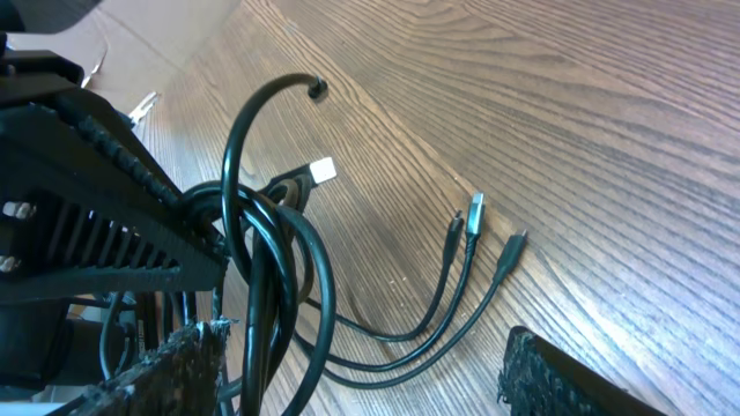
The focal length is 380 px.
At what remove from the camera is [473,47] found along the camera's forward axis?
1.124 feet

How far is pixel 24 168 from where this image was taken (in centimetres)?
10.3

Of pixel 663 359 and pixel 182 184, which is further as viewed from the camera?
pixel 182 184

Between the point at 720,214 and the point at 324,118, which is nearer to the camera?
the point at 720,214

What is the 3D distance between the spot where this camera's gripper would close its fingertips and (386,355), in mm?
188

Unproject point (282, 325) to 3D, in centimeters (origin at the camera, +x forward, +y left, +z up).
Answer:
(11.2, 2.5, -3.6)

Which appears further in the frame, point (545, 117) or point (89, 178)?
point (545, 117)

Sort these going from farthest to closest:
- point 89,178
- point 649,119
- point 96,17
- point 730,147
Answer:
point 96,17 > point 649,119 > point 730,147 > point 89,178

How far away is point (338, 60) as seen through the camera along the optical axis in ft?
1.502

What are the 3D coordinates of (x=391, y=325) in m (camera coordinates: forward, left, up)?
(0.275, -0.018, -0.088)

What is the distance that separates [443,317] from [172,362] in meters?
0.207

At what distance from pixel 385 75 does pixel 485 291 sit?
0.252 metres

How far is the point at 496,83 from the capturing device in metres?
0.311

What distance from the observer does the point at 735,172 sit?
19.9 cm

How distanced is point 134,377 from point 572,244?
0.773 feet

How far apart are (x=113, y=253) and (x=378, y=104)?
29.9 centimetres

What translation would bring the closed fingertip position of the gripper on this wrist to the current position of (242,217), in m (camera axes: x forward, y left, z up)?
(0.020, 0.038, 0.031)

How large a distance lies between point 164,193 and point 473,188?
215 mm

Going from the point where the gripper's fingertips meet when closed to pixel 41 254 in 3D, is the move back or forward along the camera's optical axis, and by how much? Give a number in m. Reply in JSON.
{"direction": "forward", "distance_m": 0.026}

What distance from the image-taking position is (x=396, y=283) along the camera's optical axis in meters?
0.288

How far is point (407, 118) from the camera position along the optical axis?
35.2 centimetres

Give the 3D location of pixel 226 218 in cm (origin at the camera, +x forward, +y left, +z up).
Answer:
(11.3, 4.3, -0.4)

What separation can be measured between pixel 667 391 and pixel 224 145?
1.723ft

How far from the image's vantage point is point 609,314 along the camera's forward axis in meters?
0.205

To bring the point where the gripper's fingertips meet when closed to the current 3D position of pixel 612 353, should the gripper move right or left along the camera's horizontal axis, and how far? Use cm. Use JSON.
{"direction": "right", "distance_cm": 13.1}

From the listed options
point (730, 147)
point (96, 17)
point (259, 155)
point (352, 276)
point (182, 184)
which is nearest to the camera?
point (730, 147)

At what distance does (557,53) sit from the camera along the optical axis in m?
0.290
